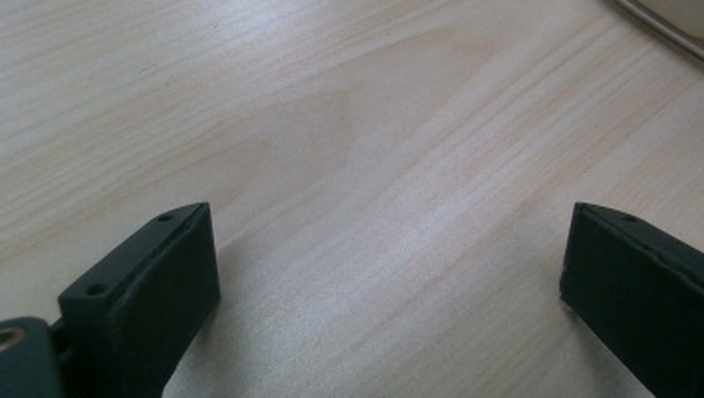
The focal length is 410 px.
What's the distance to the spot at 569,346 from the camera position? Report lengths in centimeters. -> It's 9.7cm away.
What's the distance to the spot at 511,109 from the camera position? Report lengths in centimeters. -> It's 12.9cm away.
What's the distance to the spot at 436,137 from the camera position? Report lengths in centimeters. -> It's 12.4cm away.
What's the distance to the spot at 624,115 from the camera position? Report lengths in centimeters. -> It's 12.8cm away.
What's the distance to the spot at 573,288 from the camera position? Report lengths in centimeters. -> It's 8.9cm away.
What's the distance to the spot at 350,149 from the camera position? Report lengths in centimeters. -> It's 12.2cm away.
